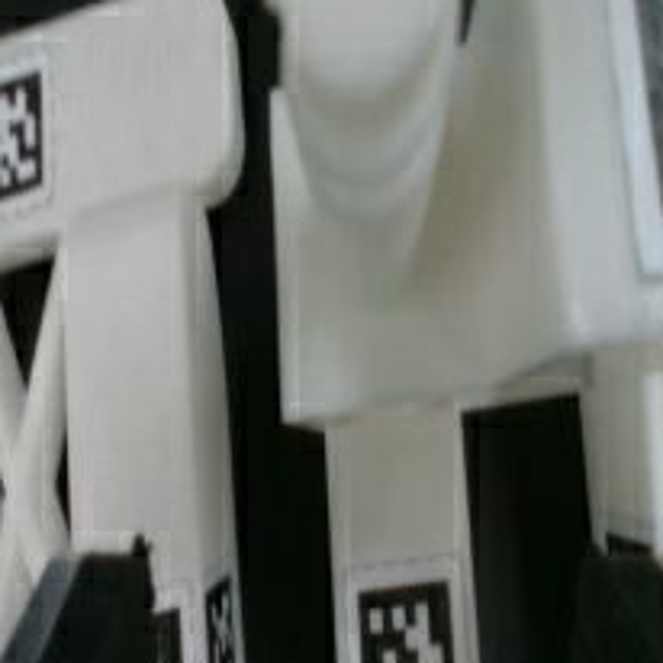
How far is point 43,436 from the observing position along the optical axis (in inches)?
5.50

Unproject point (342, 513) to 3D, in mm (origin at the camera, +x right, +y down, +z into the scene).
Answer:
(3, 25, 123)

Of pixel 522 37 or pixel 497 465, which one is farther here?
pixel 497 465

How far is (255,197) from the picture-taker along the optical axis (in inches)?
6.01

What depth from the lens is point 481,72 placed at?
0.234ft

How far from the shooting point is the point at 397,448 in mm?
122

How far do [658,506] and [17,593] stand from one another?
0.528ft

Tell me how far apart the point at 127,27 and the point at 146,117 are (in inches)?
0.63

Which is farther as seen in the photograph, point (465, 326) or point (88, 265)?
point (88, 265)

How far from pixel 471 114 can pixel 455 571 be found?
0.067 m

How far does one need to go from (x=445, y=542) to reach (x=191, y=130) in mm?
87

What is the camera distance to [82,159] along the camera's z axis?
13.5 cm

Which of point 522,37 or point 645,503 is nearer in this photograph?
point 522,37

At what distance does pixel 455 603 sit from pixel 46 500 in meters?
0.109

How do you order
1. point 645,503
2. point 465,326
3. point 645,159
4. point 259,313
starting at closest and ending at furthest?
point 645,159 → point 465,326 → point 645,503 → point 259,313

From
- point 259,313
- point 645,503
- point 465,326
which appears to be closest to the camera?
point 465,326

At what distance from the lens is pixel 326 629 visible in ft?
0.462

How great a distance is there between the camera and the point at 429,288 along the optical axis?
76 millimetres

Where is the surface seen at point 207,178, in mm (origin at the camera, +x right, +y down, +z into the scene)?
(-33, -23, 134)

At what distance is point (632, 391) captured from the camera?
12.6 cm

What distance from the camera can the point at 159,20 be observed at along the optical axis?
137mm

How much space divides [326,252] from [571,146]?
0.121ft

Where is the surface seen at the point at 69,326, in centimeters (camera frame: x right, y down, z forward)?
(-6.5, -0.1, 12.7)
